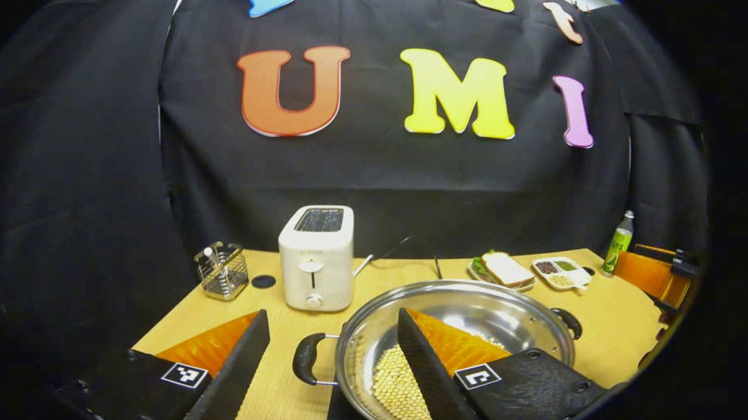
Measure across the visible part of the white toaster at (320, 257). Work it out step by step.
Physical span ≈ 11.0 cm
Opposite edges: (281, 257), (352, 258)
Span in the image = sqrt((352 - 281)^2 + (258 - 257)^2) = 71 px
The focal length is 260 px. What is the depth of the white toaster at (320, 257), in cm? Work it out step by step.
Depth = focal length * physical span / span in the image = 260 * 11.0 / 71 = 40.3 cm
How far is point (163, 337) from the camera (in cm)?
27.7
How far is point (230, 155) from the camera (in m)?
0.633
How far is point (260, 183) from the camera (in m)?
0.657
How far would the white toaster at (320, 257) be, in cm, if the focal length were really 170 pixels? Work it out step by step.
Depth = focal length * physical span / span in the image = 170 * 11.0 / 71 = 26.3 cm
